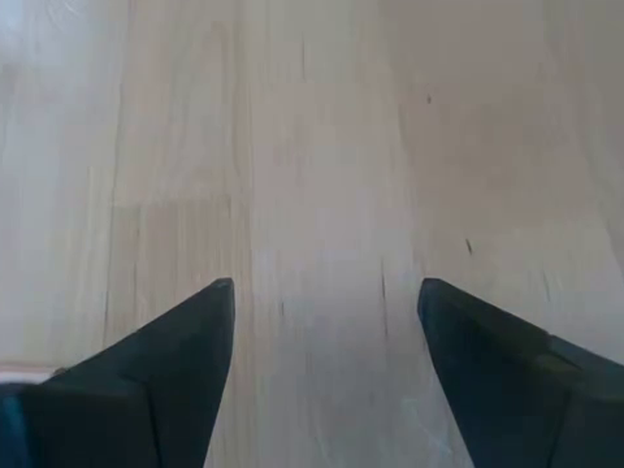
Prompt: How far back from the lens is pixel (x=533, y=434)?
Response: Its depth is about 2.6in.

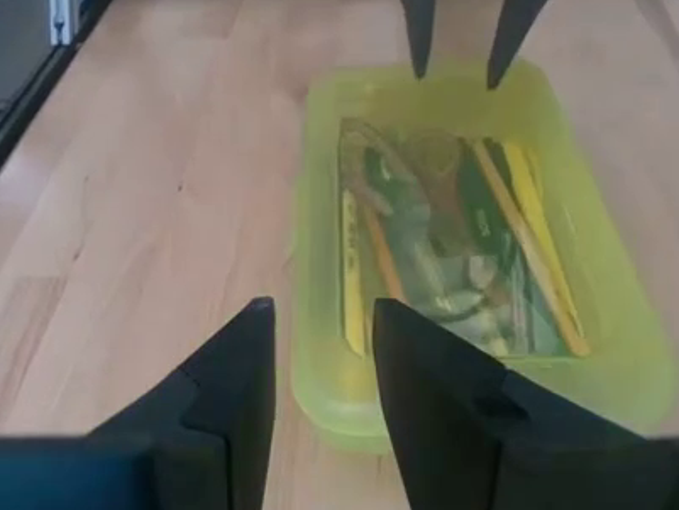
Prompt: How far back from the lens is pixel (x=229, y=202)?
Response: Its depth is about 12.9in.

